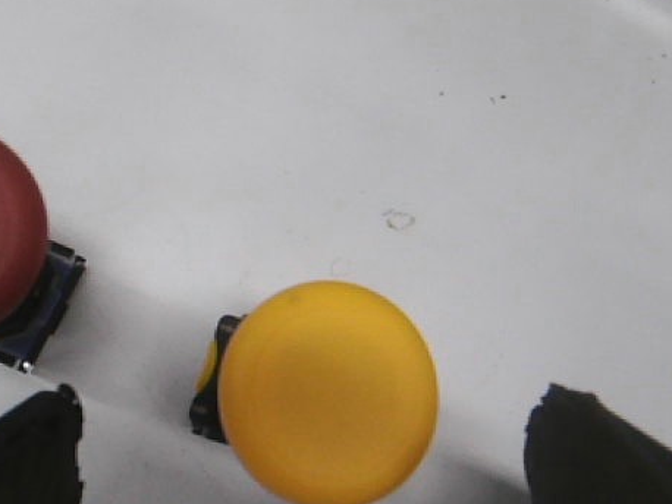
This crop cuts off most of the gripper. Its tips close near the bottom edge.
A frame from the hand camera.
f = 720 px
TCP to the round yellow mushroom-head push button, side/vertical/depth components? right by 0.3 cm, then up by 0.9 cm, then forward by 1.1 cm
